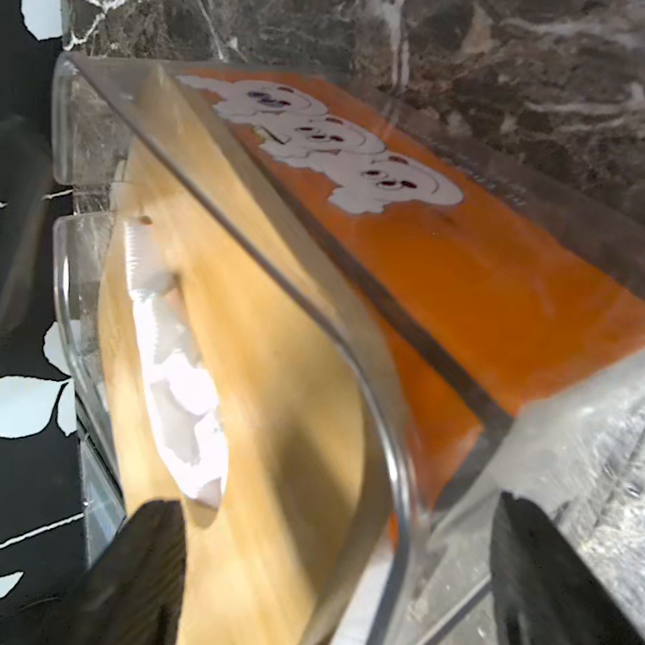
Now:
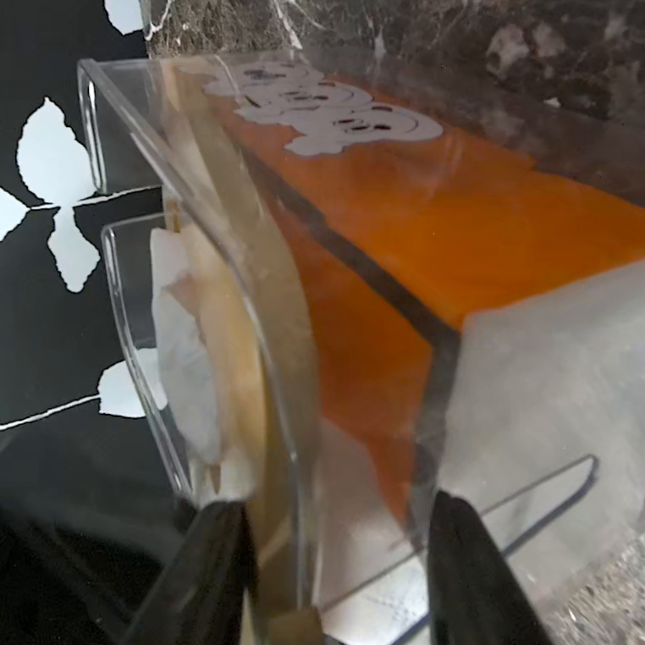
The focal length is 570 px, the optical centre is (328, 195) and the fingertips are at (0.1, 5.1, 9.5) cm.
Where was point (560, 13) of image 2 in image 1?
[469, 107]
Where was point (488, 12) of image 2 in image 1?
[413, 94]
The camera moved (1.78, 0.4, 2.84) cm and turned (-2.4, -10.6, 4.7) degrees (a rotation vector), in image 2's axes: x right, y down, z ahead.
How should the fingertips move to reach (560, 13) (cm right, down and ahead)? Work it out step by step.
Same point in image 1: (469, 107)
Lens distortion: small, but non-square pixels can throw off triangulation
Depth ≈ 15.1 cm
Right of the camera ≈ 6.2 cm
Down from the camera ≈ -4.5 cm
Offset = (right, down, depth) - fingertips = (6.2, -4.5, 15.1) - (0.1, 5.1, 9.5) = (6.1, -9.6, 5.6) cm
Would closing now pinch that exact spot? no
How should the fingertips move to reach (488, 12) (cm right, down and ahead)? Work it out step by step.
Same point in image 1: (413, 94)
Lens distortion: small, but non-square pixels can throw off triangulation
Depth ≈ 17.2 cm
Right of the camera ≈ 4.8 cm
Down from the camera ≈ -5.2 cm
Offset = (right, down, depth) - fingertips = (4.8, -5.2, 17.2) - (0.1, 5.1, 9.5) = (4.7, -10.3, 7.7) cm
Would closing now pinch that exact spot? no
